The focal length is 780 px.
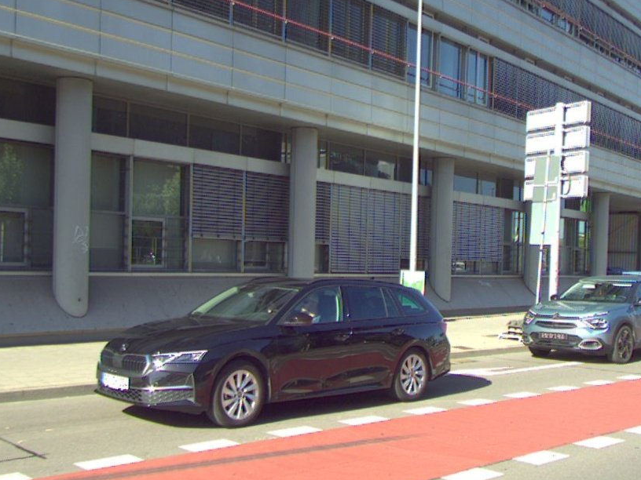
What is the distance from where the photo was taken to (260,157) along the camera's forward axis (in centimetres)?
1716

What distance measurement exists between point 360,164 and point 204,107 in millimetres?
5455

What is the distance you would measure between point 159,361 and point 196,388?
42cm

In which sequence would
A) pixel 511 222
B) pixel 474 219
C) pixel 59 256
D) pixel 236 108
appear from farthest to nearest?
pixel 511 222, pixel 474 219, pixel 236 108, pixel 59 256

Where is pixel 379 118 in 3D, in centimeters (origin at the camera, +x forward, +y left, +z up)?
(1866, -134, 276)

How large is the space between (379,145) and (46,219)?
9996 mm

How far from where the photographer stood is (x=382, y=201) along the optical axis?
2080cm

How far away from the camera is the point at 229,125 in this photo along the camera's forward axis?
55.0 ft

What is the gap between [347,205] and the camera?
19.6 metres

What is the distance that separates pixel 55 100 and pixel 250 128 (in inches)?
198

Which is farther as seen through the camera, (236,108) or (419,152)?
(419,152)

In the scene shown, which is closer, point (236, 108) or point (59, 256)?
point (59, 256)

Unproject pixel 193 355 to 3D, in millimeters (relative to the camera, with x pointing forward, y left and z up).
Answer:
(7506, 1246, -1085)

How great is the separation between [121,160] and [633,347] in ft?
32.6

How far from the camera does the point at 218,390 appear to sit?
732cm

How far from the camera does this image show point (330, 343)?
327 inches

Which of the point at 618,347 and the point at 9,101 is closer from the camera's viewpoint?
the point at 9,101

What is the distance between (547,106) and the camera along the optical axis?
19835 mm

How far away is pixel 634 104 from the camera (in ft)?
105

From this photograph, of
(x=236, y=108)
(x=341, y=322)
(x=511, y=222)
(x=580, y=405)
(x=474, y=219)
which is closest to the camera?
(x=341, y=322)

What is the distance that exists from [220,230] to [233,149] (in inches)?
69.5

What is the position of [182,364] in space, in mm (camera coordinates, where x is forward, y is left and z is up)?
(7289, 1313, -1135)

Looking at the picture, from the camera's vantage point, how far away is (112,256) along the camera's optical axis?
1446cm
